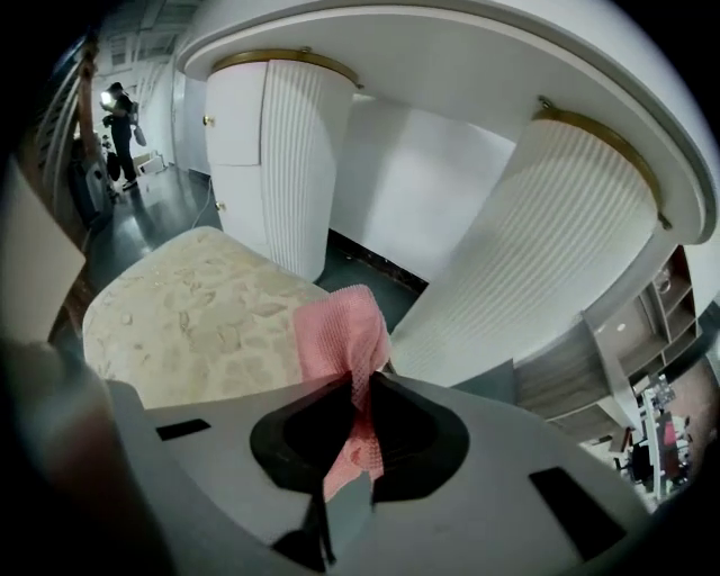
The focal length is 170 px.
Q1. Checking: how far is pixel (464, 347) from my camera right now?
A1. 0.310 metres

Q2. What is the direct line distance between pixel (416, 154) and pixel (464, 347)?
A2. 0.645 metres

Q3. Now find how far pixel (397, 196) is from pixel (224, 172).
A3. 0.597 metres

